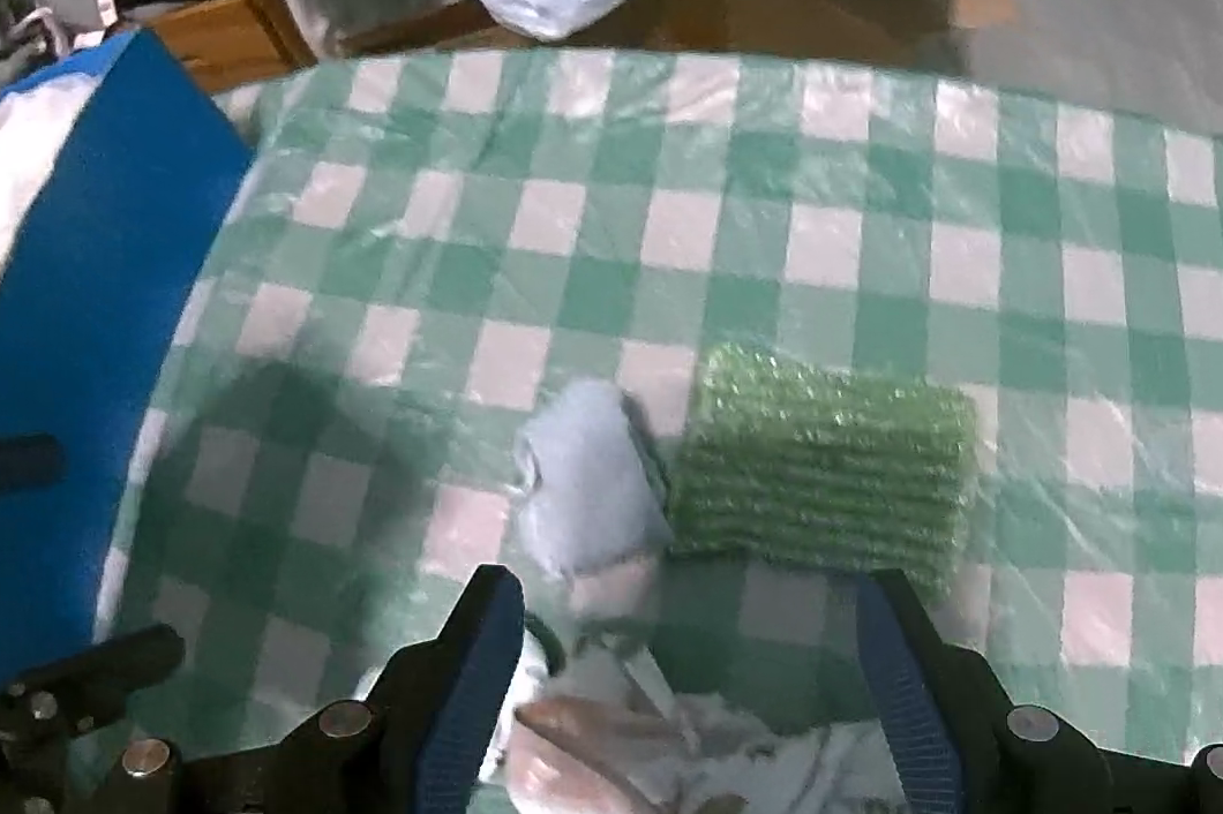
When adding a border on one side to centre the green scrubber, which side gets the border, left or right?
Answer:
right
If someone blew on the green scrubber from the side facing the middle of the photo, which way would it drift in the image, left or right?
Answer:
right
